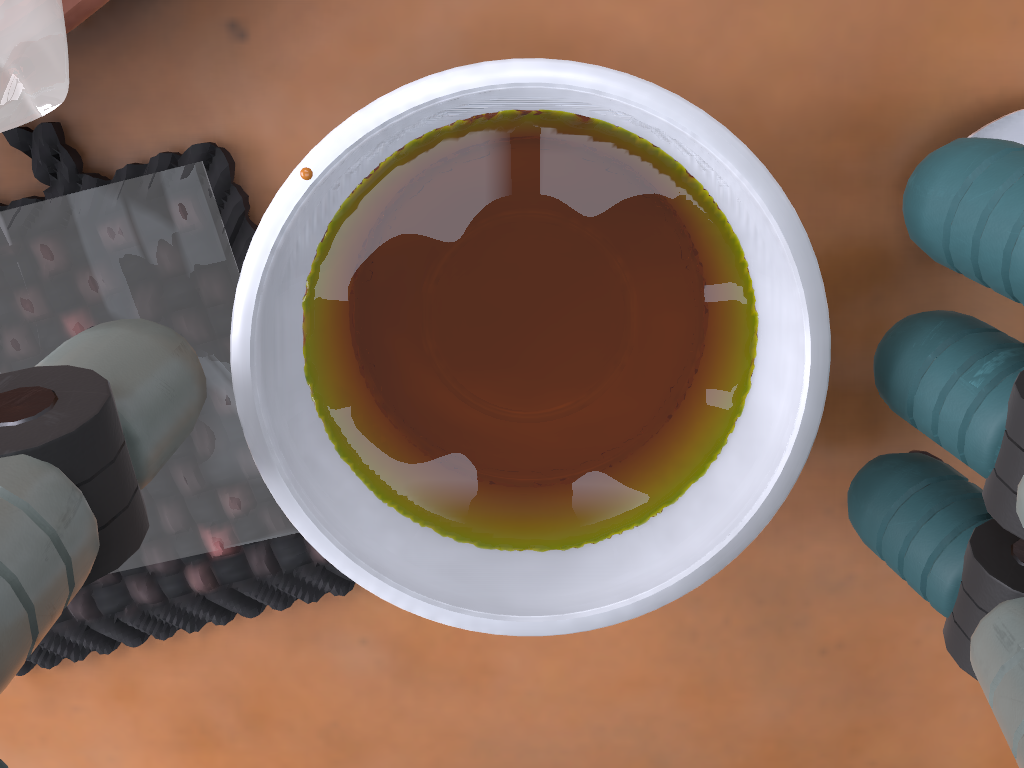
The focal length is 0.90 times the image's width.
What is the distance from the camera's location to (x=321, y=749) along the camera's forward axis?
0.28 meters

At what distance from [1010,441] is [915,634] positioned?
12.0cm

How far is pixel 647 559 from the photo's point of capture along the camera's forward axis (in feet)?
0.67

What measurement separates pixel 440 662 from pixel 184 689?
77 mm

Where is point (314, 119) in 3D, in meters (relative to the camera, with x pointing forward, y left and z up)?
(0.227, 0.048, 0.065)

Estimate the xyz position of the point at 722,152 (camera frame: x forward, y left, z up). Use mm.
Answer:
(170, -38, 42)

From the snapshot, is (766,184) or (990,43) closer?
(766,184)

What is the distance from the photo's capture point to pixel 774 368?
19.6 centimetres

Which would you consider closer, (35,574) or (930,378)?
(35,574)

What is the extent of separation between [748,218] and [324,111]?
0.352 ft

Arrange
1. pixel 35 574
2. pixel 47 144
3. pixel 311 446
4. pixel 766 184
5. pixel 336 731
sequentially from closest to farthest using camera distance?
pixel 35 574
pixel 766 184
pixel 311 446
pixel 47 144
pixel 336 731

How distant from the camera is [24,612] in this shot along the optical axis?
142mm

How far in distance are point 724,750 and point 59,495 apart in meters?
0.21

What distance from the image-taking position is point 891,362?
0.635ft

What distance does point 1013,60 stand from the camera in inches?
8.69

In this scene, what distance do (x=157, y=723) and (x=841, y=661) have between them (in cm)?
20.4

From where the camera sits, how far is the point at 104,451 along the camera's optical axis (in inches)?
6.52

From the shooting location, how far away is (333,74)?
22.4 cm

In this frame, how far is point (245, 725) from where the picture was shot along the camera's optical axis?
279 mm

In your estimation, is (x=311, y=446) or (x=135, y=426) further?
(x=311, y=446)

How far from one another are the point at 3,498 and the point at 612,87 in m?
0.12

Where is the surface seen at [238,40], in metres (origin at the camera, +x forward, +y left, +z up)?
(0.222, 0.065, 0.082)

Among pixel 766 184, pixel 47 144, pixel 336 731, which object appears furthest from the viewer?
pixel 336 731
